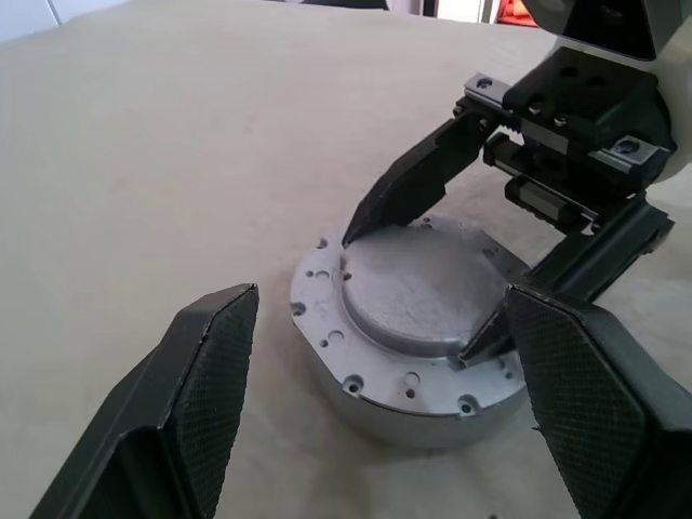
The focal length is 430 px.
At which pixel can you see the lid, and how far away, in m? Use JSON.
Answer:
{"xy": [416, 287], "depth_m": 0.137}

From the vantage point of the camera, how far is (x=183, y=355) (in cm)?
6.7

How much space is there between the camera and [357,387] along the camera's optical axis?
11.6 centimetres

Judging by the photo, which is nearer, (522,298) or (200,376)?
(200,376)

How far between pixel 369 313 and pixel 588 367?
72 millimetres

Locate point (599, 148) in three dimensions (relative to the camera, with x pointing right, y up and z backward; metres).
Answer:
(0.072, 0.032, -0.120)

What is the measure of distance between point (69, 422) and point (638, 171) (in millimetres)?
186

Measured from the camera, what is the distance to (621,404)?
6.0 cm

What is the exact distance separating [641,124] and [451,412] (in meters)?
0.100

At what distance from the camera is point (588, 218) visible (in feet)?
0.434

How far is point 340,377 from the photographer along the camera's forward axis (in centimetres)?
11.6

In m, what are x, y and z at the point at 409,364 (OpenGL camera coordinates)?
(0.018, -0.030, -0.123)

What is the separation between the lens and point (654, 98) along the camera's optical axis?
12.2cm

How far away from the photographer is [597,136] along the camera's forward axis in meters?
0.118

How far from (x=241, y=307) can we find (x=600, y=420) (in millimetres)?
66

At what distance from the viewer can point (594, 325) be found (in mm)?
70

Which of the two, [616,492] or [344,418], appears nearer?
[616,492]
